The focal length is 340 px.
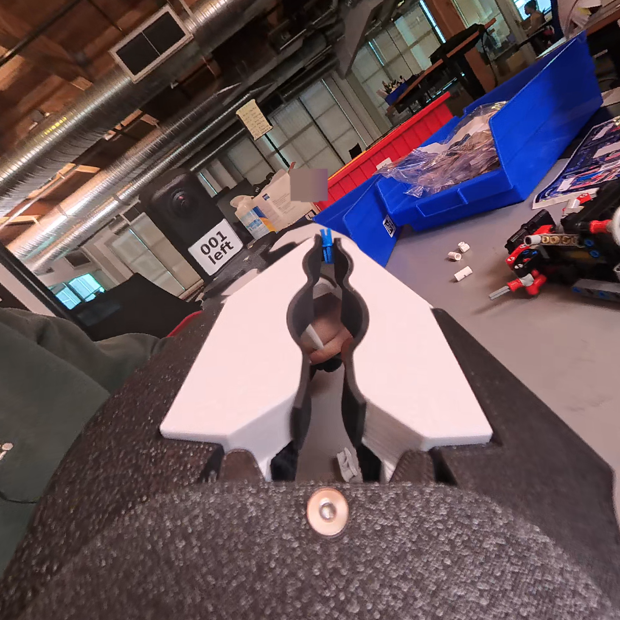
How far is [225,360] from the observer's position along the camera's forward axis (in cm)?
8.2

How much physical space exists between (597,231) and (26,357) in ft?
1.449

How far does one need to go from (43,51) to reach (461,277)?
162.53 inches

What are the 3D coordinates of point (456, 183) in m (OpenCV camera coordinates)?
(0.197, -0.170, 0.428)

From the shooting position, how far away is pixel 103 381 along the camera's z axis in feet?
1.275

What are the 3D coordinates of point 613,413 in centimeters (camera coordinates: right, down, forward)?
(13.7, 4.5, 15.1)

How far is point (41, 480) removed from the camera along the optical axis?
0.258m

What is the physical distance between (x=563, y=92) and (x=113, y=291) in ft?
4.253

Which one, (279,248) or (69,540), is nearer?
(69,540)

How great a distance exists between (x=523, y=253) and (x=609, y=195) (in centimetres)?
6.5

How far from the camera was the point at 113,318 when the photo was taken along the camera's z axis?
115.1 cm

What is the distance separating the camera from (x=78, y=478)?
0.206ft

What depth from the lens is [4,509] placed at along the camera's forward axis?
0.232 meters

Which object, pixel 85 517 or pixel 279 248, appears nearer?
pixel 85 517

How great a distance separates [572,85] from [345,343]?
46.9 centimetres

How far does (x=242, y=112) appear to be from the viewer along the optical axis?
320.8 centimetres

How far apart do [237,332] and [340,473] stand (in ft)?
0.606

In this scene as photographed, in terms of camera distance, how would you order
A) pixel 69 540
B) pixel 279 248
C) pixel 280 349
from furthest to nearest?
pixel 279 248 → pixel 280 349 → pixel 69 540

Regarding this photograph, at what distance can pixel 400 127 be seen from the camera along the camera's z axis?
0.751 meters

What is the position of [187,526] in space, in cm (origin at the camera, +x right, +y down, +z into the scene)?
(-1.7, 3.0, 5.3)

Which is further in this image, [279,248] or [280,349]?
[279,248]

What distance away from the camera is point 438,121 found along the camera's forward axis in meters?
0.764

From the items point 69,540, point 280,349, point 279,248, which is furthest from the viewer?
point 279,248
